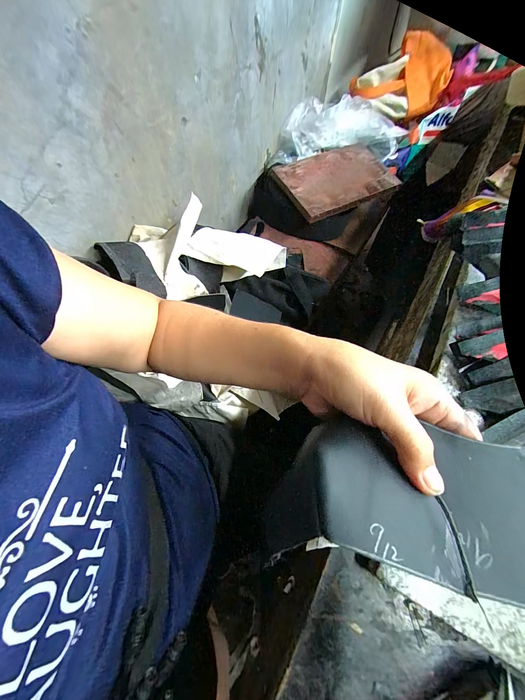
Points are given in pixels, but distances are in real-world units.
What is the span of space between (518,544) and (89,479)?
263 millimetres

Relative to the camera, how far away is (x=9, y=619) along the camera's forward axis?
14.1cm

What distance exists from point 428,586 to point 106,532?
0.788ft

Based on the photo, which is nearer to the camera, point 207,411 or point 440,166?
point 207,411

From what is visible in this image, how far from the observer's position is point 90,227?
413mm

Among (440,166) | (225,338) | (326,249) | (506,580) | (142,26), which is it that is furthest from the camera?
(440,166)

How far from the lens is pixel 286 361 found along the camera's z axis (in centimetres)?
20.4

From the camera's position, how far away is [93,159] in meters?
0.369

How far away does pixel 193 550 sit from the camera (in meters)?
0.280

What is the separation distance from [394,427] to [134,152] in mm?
512

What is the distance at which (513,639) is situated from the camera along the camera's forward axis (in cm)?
17.9

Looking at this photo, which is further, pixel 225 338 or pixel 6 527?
pixel 225 338

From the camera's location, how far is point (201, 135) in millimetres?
502

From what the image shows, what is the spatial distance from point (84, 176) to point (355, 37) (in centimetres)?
88.2

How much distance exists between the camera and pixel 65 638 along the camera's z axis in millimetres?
169

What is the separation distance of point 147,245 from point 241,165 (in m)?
0.334

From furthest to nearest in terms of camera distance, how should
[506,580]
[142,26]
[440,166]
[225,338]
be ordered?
[440,166], [142,26], [225,338], [506,580]

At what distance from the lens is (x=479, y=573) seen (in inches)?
5.44

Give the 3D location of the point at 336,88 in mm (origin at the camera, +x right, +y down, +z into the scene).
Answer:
(233, -821, 824)

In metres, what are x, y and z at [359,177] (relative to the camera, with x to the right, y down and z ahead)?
(0.233, -0.414, 0.633)

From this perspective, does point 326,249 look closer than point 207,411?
No

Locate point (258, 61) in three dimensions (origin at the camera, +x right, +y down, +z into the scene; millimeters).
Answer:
(-9, -579, 528)

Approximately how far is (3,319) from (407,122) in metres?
1.046
